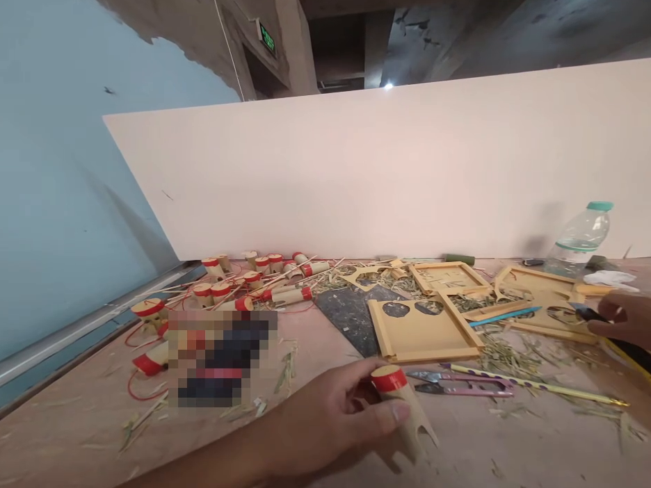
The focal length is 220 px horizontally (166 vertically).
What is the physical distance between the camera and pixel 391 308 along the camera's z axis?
1.276 feet

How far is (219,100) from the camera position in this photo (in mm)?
1334

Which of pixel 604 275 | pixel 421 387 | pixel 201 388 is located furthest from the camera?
pixel 604 275

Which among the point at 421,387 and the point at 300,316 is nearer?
the point at 421,387

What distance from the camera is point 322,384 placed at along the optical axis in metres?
0.200

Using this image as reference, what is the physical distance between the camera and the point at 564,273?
0.437m

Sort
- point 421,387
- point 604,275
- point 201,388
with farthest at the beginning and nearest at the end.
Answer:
point 604,275, point 201,388, point 421,387

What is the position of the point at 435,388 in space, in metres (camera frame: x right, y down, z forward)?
(0.134, 0.232, 0.246)

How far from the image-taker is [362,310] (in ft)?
1.294

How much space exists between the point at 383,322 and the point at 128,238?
2.838 feet

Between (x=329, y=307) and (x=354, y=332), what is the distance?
8.4 cm

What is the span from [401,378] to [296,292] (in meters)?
0.283

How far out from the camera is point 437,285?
434 millimetres

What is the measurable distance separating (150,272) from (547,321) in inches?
43.75

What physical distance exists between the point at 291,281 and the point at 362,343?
0.828 feet

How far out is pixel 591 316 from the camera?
275 millimetres

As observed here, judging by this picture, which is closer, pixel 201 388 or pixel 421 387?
pixel 421 387

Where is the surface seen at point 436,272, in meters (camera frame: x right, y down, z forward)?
(0.269, 0.092, 0.492)

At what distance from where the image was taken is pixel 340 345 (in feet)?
1.084

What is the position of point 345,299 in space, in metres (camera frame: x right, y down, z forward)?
(0.043, 0.150, 0.433)

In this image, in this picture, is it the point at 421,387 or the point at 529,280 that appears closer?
the point at 421,387

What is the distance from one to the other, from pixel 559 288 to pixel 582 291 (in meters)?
0.035

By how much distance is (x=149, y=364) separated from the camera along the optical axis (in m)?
0.330
